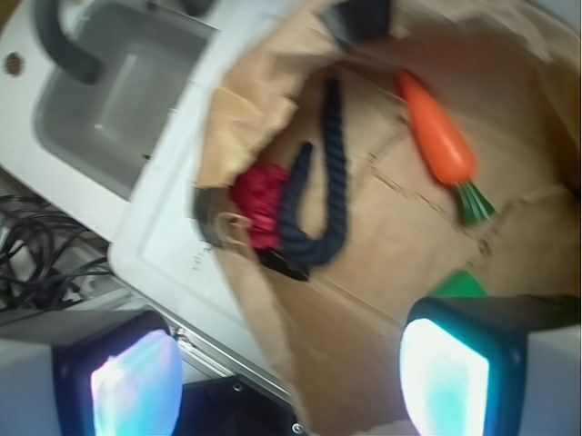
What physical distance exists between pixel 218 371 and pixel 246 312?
0.165 metres

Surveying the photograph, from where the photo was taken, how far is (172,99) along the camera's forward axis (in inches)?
13.56

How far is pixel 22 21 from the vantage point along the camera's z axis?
316 millimetres

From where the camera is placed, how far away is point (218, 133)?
5.48 inches

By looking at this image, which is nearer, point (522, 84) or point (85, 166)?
point (522, 84)

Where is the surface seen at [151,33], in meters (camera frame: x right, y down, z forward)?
(-0.140, -0.212, 0.320)

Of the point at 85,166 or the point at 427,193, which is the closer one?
the point at 427,193

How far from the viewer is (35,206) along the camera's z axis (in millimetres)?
308

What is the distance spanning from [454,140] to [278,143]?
0.423 feet

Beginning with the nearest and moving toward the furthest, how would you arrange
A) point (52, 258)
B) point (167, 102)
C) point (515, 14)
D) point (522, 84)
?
point (515, 14) → point (522, 84) → point (52, 258) → point (167, 102)

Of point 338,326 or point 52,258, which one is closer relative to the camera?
point 338,326

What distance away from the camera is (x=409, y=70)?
0.721 feet

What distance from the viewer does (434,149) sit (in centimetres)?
21.1

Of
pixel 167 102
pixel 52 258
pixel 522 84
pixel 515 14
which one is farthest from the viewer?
pixel 167 102

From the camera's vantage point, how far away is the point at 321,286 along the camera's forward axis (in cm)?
24.1

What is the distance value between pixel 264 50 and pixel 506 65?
0.168 metres

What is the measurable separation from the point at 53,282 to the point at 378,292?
300 mm

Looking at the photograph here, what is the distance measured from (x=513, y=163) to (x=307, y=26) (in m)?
0.192

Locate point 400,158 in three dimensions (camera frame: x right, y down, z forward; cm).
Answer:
(9.5, -4.9, 22.9)

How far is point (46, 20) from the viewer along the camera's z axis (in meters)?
0.174

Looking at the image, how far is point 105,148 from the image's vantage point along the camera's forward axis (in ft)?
1.150

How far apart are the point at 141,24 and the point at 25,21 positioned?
15.7cm

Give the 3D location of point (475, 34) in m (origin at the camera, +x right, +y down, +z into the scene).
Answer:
(0.126, -0.120, 0.176)
